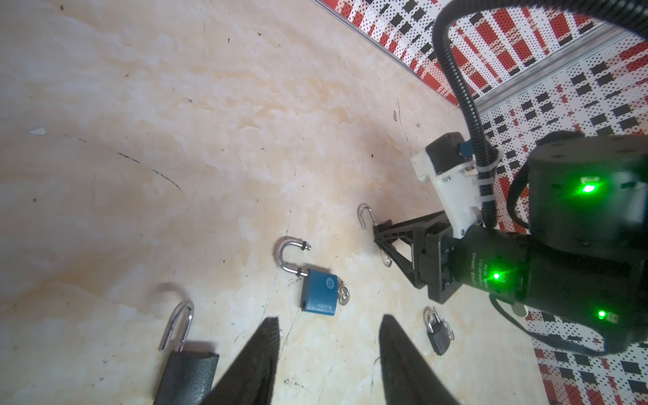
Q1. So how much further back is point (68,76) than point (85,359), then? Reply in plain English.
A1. The gap is 0.03 meters.

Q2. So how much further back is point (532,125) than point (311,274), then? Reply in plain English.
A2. The gap is 0.39 meters.

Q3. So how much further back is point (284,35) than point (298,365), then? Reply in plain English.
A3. The gap is 0.11 meters.

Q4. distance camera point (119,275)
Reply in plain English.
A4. It's 0.16 meters away.

